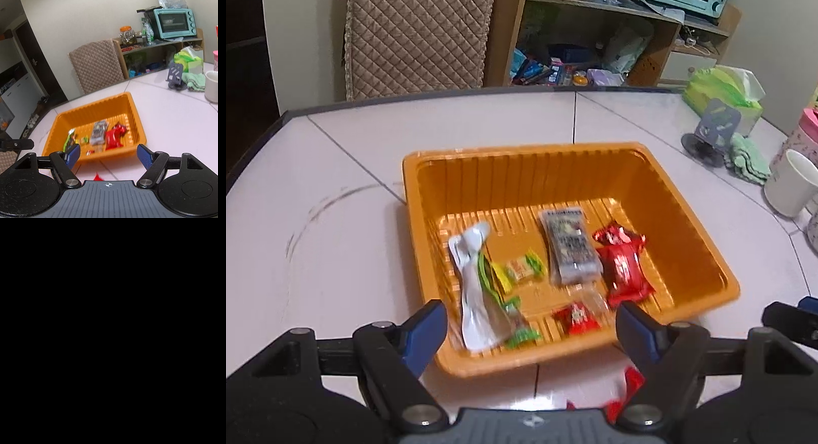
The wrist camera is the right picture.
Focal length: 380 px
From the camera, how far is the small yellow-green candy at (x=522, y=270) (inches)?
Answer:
~13.6 inches
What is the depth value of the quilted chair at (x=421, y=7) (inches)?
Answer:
~36.2 inches
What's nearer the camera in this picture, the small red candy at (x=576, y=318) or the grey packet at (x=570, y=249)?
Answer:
the small red candy
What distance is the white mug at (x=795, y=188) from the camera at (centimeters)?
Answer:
~48.6 centimeters
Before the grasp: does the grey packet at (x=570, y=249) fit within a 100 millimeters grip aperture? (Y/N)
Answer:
Y
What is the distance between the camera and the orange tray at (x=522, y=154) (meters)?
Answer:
~0.376 meters
